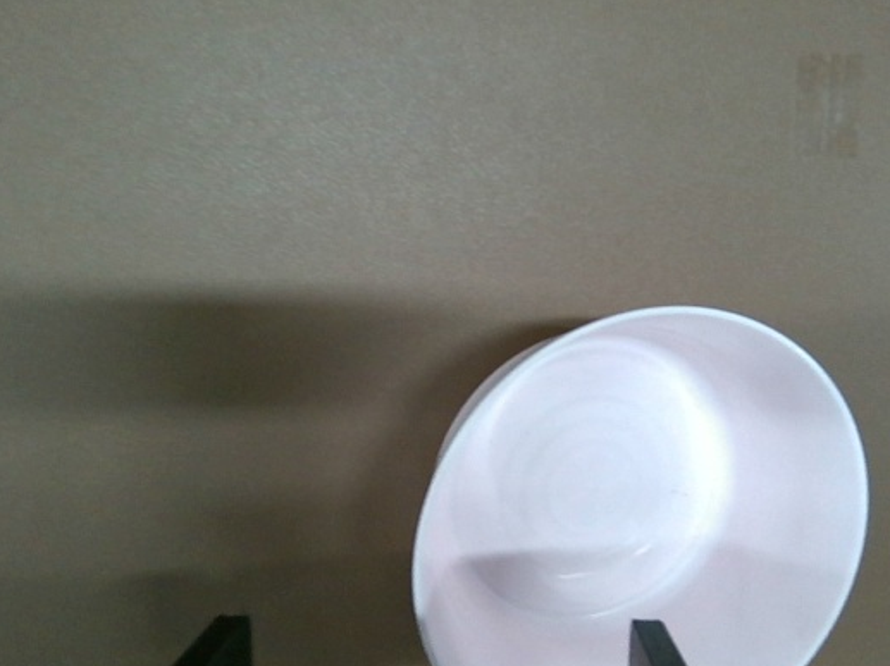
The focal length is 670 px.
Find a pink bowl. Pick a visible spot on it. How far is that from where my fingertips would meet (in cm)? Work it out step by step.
Where the fingertips would meet: pixel (442, 634), depth ~ 16.4 cm
Pink bowl: pixel (644, 532), depth ~ 21.2 cm
Ahead = object depth - fingertip depth = 21.2 - 16.4 = 4.8 cm
Right of the fingertips ~ 6.1 cm
Down from the fingertips ~ -1.5 cm
Straight-line distance = sqrt(ahead**2 + right**2 + down**2) = sqrt(4.8**2 + 6.1**2 + (-1.5)**2) = 7.9 cm
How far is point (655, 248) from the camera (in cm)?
19.4
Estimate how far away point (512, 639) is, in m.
0.20
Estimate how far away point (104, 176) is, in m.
0.16
